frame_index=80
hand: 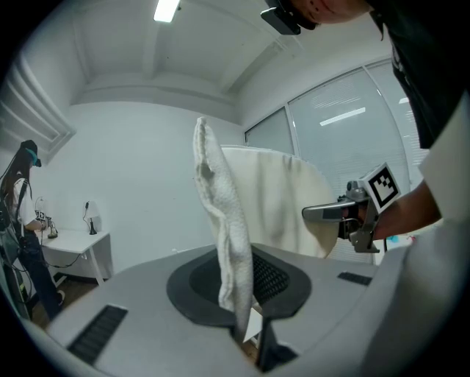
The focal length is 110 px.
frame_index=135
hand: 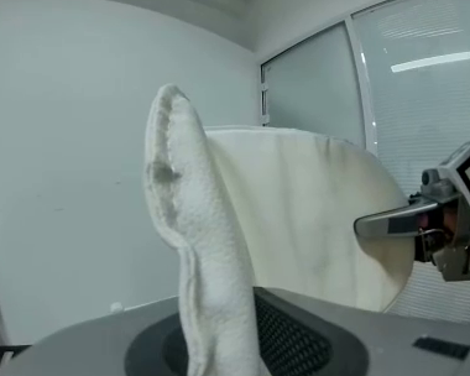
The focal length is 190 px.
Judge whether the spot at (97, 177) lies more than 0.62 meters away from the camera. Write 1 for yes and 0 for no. 1
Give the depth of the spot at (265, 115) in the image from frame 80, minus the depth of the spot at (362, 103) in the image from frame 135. 0.57 meters
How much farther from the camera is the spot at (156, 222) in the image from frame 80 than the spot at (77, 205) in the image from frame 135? 0.29 meters
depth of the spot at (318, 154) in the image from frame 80 Around 1.06 meters
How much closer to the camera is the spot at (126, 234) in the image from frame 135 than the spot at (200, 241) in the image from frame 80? 0.40 meters
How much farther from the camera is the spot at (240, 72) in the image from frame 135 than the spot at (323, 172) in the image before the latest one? 0.66 meters
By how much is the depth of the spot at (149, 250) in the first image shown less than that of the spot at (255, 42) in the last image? 0.64 meters
